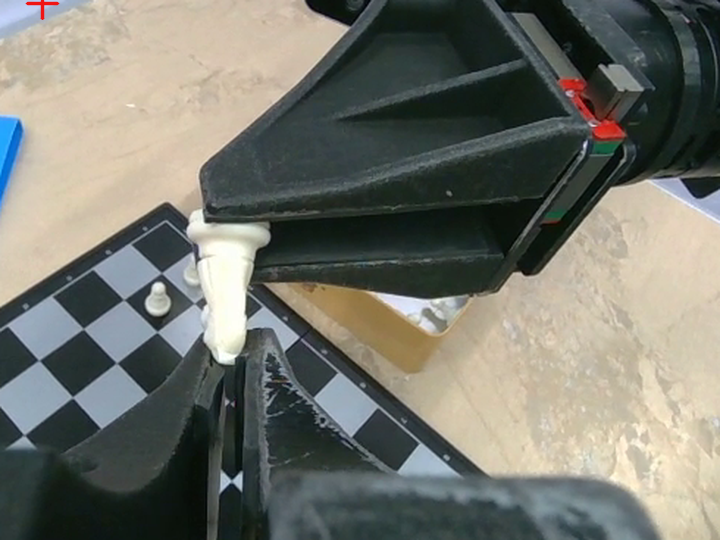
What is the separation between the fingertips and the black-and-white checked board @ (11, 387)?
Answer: Roughly 25.8 centimetres
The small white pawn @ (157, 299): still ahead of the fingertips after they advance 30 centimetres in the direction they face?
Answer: No
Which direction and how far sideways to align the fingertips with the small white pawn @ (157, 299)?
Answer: 6.5 centimetres to the left
